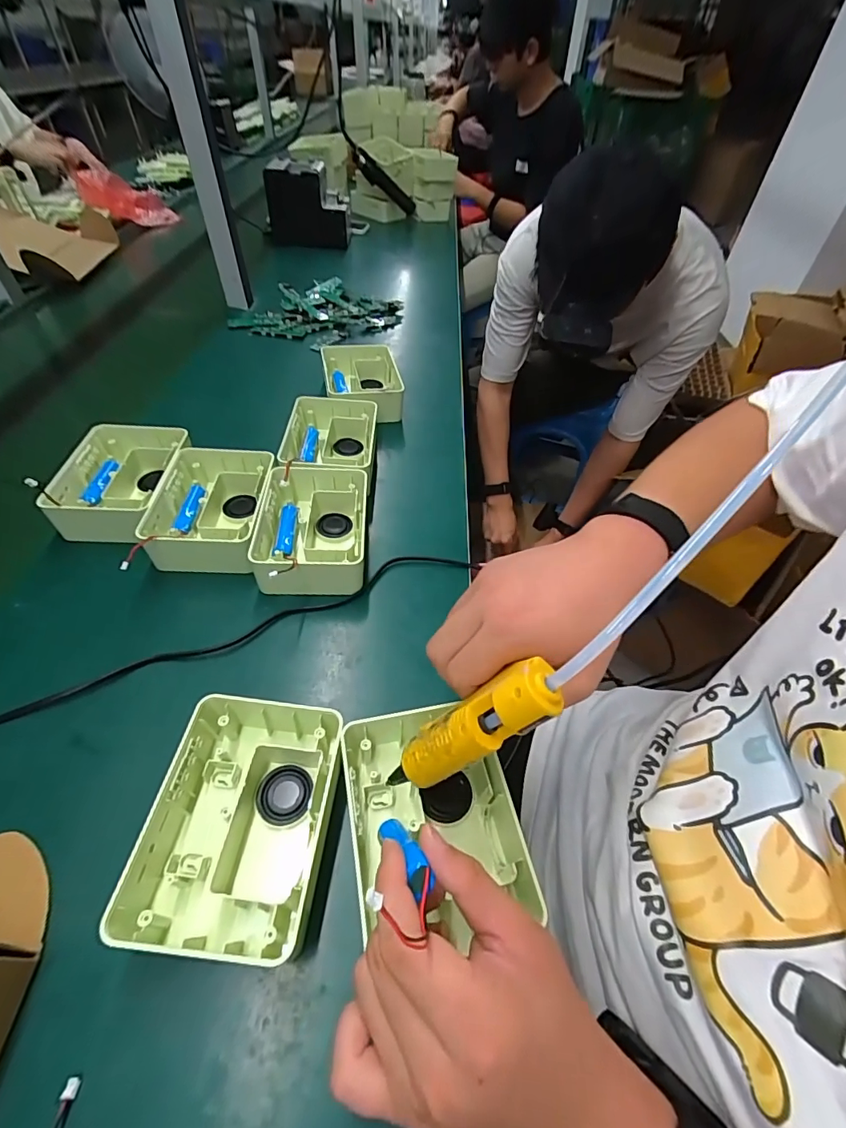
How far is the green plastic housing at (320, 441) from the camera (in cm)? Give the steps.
Edges: (277, 452), (374, 451)
Real size ≈ 12.1 cm
Size in pixels = √((374 - 277)² + (452 - 451)²) = 97 px
Focal length ≈ 460 px
Distance = focal length × real size / size in pixels = 460 × 12.1 / 97 = 57.4 cm
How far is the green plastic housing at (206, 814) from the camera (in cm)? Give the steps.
Edges: (251, 699), (196, 959)
Real size ≈ 17.7 cm
Size in pixels = √((251 - 196)² + (959 - 699)²) = 266 px
Distance = focal length × real size / size in pixels = 460 × 17.7 / 266 = 30.6 cm
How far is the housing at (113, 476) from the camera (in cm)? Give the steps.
Edges: (139, 425), (73, 542)
Real size ≈ 14.5 cm
Size in pixels = √((139 - 73)² + (542 - 425)²) = 134 px
Distance = focal length × real size / size in pixels = 460 × 14.5 / 134 = 49.8 cm
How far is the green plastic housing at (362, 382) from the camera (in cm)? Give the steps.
Edges: (325, 383), (403, 383)
Real size ≈ 11.5 cm
Size in pixels = 403 - 325 = 78 px
Distance = focal length × real size / size in pixels = 460 × 11.5 / 78 = 67.8 cm
